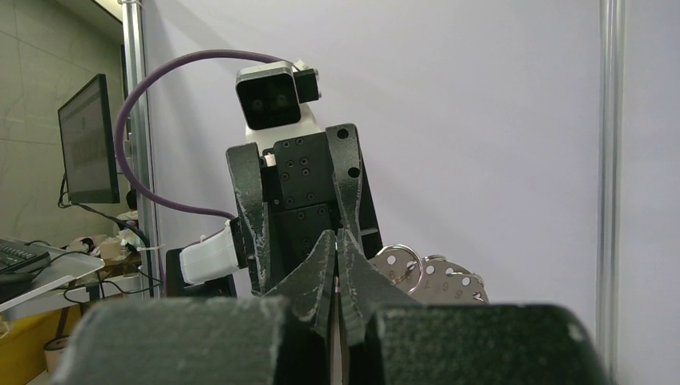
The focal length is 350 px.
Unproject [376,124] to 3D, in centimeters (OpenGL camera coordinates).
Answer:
(7.7, 15.2, -74.4)

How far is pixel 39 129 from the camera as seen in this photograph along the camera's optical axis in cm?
282.8

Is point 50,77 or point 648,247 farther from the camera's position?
point 50,77

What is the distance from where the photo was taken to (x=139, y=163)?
0.70m

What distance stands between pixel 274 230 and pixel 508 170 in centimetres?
68.3

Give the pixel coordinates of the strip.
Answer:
(437, 279)

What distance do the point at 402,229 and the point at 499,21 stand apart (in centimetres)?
49.3

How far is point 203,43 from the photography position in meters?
0.71

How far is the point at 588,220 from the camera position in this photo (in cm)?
78.5

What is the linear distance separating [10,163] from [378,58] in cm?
316.2

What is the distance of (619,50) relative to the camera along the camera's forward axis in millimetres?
714

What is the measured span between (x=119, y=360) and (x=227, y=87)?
2.494 feet

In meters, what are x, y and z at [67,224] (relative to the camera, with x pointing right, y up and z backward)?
(-2.413, -0.261, -3.030)

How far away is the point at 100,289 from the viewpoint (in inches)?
25.71

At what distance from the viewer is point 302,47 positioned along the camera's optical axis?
0.72 m

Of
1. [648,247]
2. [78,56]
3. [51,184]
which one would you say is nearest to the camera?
[648,247]

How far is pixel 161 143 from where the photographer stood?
72.1 centimetres

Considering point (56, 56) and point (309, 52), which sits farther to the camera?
point (56, 56)
